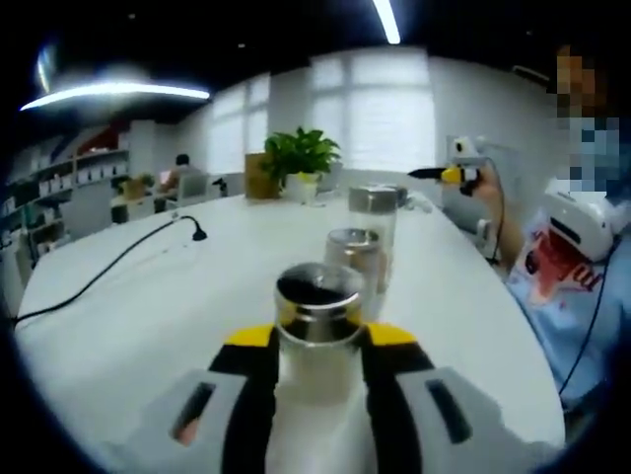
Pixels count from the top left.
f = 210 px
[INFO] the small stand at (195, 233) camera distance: 41.3 centimetres
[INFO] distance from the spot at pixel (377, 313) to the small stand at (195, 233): 41.7 centimetres
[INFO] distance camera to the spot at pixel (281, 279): 10.3 centimetres
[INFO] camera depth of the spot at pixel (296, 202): 93.0 centimetres
